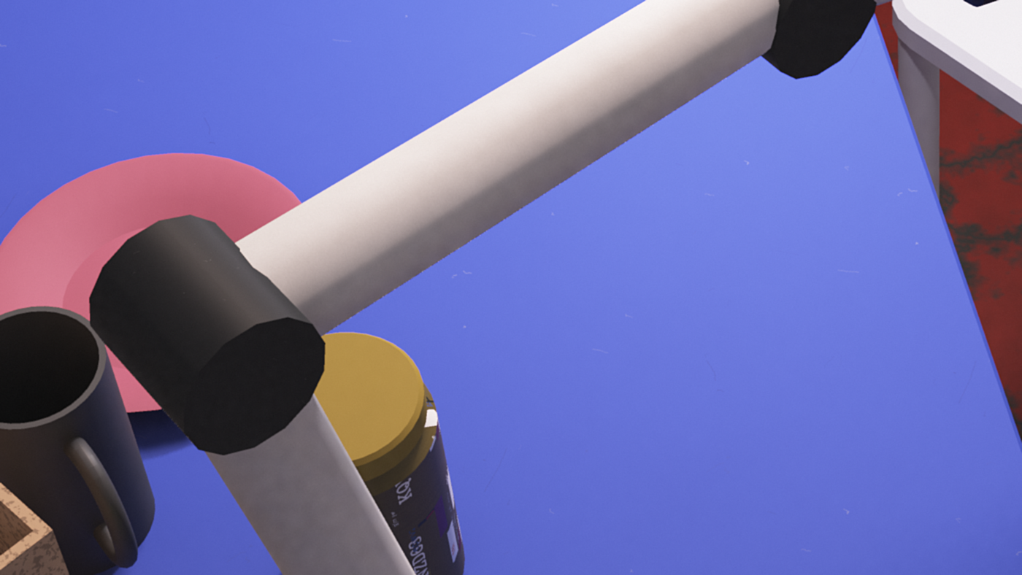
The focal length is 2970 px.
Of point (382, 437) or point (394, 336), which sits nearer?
point (382, 437)

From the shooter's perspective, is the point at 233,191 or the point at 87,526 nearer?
the point at 87,526

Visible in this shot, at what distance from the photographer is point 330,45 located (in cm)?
155.4

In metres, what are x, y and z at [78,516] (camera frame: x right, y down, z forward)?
(-0.191, 0.101, 1.312)

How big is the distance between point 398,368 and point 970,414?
0.28 metres

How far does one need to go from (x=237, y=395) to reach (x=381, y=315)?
50.1 centimetres

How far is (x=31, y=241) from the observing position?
1.46m

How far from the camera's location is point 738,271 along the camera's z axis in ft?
4.67

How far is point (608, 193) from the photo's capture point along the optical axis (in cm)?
146.4

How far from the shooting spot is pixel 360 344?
125.0cm

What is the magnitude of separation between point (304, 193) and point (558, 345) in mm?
167

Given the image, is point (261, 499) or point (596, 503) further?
point (596, 503)

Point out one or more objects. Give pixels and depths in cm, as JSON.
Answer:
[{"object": "mug", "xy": [74, 445], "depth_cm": 127.1}]

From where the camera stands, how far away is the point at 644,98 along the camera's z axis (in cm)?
107.5

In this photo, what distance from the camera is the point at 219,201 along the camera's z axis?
1.47m

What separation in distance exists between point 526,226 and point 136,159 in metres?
0.20

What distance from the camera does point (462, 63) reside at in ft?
5.04

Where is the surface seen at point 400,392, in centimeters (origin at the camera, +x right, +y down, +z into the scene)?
(-4.6, 4.4, 123.1)
